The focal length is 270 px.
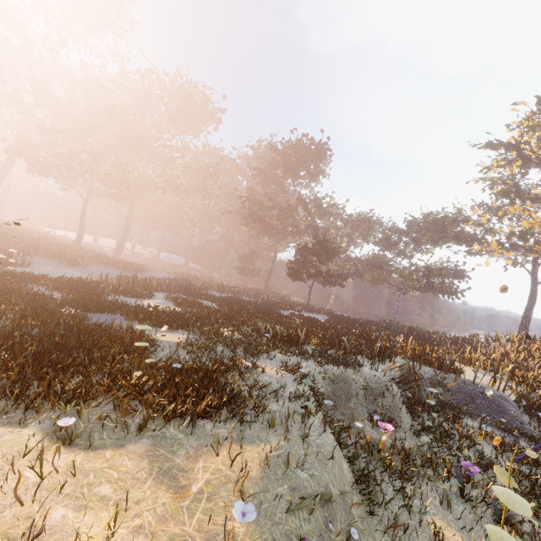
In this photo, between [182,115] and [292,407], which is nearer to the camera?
[292,407]

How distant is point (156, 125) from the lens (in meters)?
46.6

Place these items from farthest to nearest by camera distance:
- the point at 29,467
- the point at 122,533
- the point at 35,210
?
the point at 35,210 → the point at 29,467 → the point at 122,533

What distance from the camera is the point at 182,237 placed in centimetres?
7700

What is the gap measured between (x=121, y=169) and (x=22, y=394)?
1495 inches

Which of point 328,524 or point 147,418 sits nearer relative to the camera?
point 328,524

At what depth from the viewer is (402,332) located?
27344mm

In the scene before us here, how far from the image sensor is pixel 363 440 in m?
7.34

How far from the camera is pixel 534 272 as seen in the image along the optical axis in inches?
1383

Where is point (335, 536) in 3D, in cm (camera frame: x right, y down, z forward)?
(86, 354, 361)

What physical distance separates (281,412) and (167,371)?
2.73m

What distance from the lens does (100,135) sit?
3878 centimetres

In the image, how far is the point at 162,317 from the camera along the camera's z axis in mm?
11016

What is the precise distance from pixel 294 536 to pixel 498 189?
51.4m

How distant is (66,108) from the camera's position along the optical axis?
3469 cm

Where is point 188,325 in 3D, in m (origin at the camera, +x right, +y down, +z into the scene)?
(-3.42, 2.32, 11.35)

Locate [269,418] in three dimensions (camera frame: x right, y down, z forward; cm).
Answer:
(-3, 296, 539)

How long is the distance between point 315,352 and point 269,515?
9069mm

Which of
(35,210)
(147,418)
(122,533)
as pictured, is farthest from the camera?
(35,210)

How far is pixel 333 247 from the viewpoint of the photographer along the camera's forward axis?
100 ft

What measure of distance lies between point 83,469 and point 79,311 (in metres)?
9.56

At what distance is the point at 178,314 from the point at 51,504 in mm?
9762
